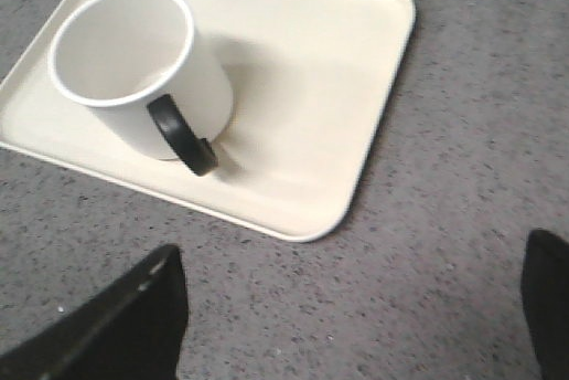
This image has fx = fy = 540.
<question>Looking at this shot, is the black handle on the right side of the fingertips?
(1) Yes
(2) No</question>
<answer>(2)</answer>
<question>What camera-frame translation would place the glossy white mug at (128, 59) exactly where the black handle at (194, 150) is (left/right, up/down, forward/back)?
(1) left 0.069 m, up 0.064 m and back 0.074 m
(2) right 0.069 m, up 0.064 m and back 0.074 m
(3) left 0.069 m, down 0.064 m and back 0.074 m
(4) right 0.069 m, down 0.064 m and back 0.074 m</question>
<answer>(4)</answer>
